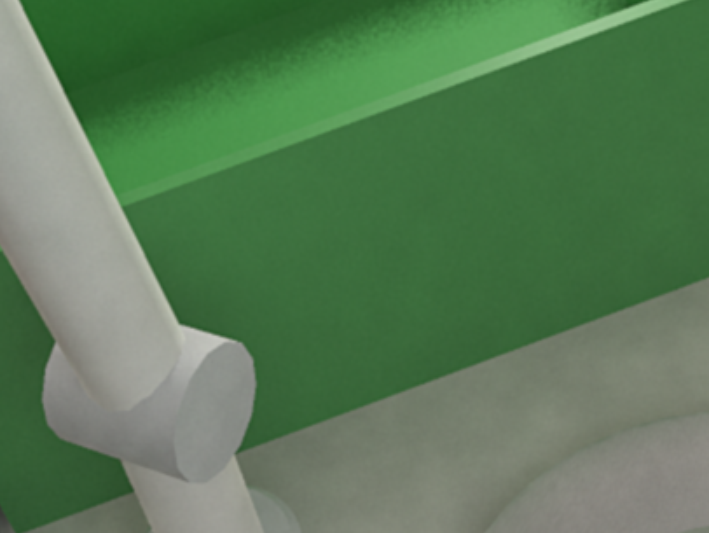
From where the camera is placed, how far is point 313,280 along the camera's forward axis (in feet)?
2.70

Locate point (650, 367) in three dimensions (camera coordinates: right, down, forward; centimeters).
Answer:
(13.5, 4.6, 87.4)

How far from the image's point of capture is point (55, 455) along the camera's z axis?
84.7 centimetres

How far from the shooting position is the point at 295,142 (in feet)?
2.52

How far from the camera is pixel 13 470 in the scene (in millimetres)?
845

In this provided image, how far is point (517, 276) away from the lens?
0.86m

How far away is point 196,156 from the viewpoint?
1026 mm

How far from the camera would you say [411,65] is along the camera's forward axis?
1.04 meters

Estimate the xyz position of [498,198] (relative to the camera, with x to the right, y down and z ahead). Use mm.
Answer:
(62, -29, 825)

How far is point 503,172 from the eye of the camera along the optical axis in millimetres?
816

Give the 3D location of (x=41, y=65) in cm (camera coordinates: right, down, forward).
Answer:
(-9.7, -6.3, 58.9)

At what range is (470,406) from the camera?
2.882 ft
